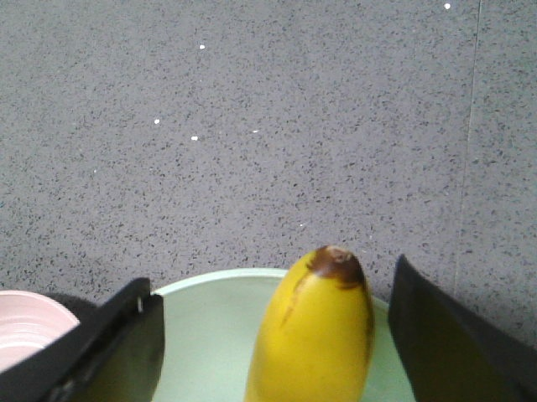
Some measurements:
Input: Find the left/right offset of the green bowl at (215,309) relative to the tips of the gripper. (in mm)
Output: To be in line with the green bowl, the fingertips should slide 27 mm to the left.
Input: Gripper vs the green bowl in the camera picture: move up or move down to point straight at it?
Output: In my own camera frame, to point at the green bowl I have to go down.
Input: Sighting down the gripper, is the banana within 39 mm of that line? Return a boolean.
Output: True
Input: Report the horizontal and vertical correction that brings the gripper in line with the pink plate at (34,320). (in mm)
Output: Lining the jaws up with the pink plate requires a translation of 155 mm to the left and 104 mm down.
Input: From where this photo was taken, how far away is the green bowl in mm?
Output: The green bowl sits 193 mm from the camera.
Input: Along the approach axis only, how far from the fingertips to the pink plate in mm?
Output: Along the tool axis, the pink plate sits beyond the tool tip by 126 mm.
